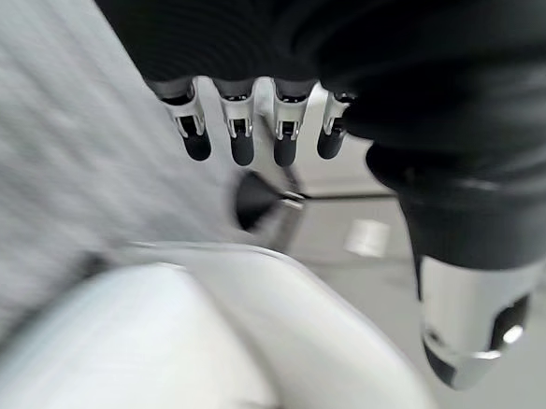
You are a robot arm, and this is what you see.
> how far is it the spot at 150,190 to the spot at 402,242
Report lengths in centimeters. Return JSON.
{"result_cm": 84.6}
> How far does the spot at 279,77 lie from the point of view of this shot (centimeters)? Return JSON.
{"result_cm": 8.7}
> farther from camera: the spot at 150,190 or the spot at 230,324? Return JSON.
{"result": "spot at 150,190"}
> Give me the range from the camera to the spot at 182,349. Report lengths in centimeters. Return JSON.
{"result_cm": 37.4}
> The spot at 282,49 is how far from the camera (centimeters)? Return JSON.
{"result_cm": 6.9}
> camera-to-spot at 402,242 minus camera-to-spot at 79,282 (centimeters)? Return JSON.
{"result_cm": 42.6}
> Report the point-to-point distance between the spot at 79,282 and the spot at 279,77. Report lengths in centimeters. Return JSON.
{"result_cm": 69.7}
